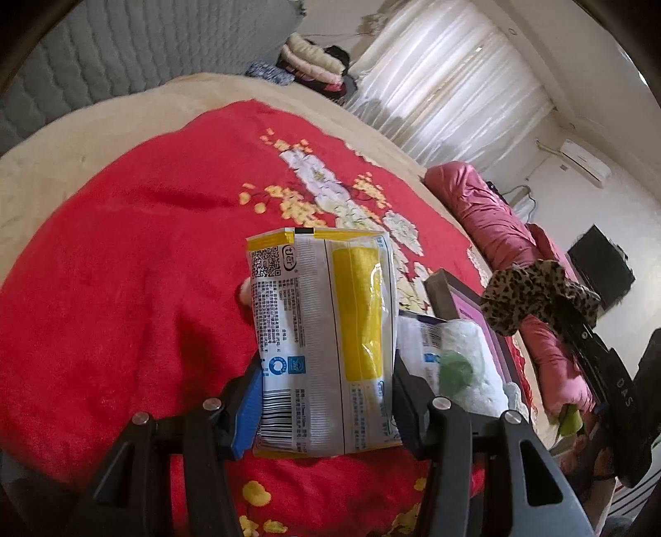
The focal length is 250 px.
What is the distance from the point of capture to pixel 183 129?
0.257 metres

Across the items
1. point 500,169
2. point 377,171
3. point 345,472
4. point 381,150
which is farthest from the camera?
point 500,169

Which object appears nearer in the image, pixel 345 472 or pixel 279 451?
pixel 279 451

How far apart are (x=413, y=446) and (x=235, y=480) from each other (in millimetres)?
109

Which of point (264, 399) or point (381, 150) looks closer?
point (264, 399)

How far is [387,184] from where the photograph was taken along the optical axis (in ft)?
2.011

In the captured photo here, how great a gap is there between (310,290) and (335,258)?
17 mm

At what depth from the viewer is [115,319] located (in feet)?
0.372

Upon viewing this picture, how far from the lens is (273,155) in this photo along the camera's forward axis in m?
0.364

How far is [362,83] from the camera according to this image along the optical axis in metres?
1.963

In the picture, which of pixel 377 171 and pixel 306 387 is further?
pixel 377 171

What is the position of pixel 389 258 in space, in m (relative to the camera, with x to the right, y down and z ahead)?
(0.028, -0.014, 0.112)

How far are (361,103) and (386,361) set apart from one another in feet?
9.462

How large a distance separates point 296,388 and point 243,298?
0.335 feet

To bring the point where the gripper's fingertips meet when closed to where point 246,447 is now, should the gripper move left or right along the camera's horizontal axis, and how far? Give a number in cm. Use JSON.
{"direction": "left", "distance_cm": 2.7}

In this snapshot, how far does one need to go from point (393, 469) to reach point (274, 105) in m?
0.825

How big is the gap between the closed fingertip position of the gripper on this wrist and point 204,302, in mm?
95

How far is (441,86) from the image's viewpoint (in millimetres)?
1883

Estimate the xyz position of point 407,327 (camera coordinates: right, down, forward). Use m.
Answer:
(0.058, 0.028, 0.176)

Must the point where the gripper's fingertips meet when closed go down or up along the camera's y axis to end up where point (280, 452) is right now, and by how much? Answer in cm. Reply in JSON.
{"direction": "down", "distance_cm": 3.6}

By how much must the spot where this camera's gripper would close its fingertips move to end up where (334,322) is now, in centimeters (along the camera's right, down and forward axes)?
(0.3, -2.1, -2.6)

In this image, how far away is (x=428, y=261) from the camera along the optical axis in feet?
1.605

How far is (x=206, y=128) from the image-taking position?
29.2 centimetres

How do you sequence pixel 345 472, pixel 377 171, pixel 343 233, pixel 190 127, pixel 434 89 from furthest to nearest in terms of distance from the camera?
pixel 434 89 > pixel 377 171 > pixel 190 127 > pixel 345 472 > pixel 343 233

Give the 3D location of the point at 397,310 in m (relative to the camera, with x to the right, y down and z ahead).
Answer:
(0.030, 0.009, 0.107)

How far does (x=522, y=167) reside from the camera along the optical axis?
8.091 ft

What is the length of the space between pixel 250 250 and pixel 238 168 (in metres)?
0.216
